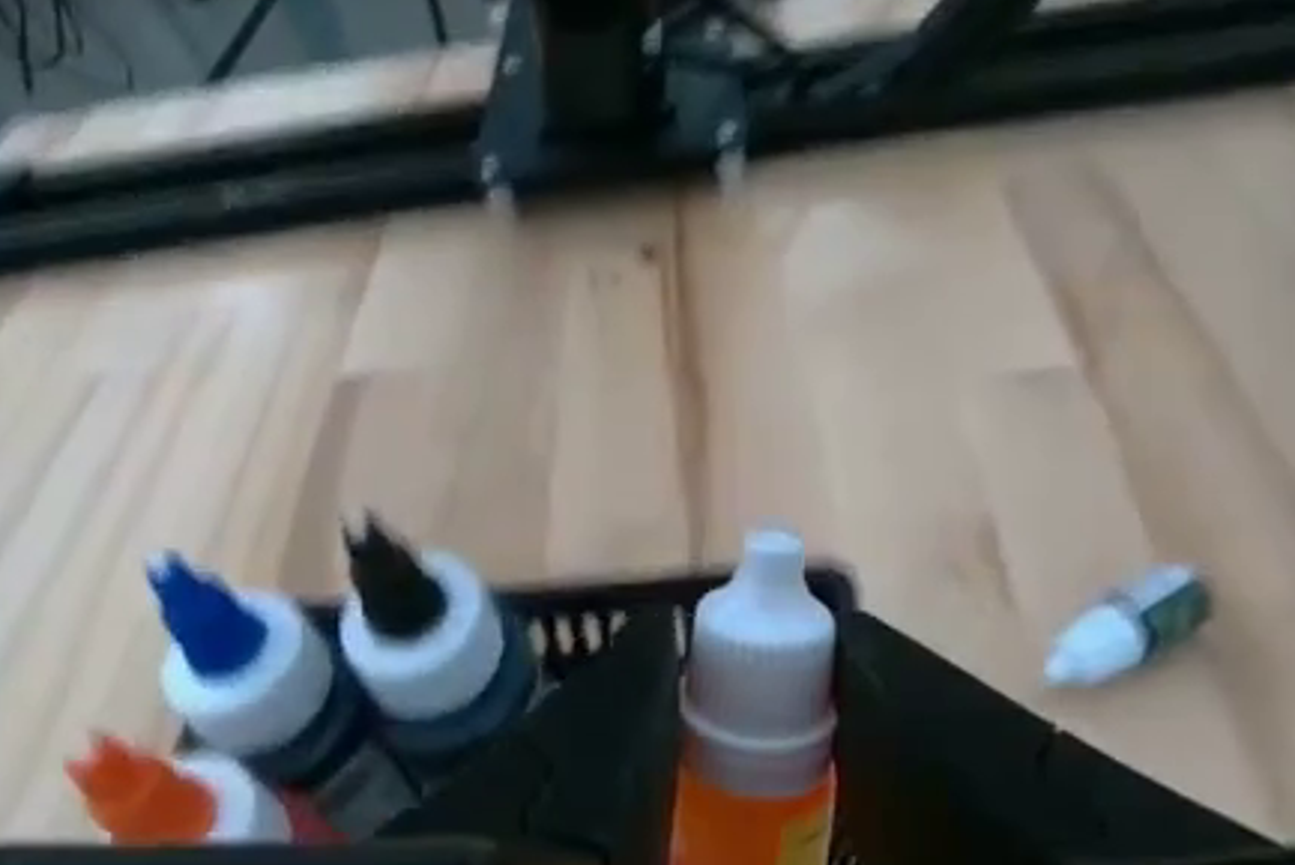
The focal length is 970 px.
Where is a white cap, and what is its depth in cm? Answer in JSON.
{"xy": [426, 674], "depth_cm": 17.3}
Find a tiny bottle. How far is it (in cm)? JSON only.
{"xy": [258, 692], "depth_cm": 17.0}
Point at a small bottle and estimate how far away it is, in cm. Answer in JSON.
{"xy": [1155, 609], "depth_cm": 24.6}
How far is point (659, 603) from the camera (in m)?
0.227
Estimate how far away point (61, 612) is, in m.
0.325
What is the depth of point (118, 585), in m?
0.329
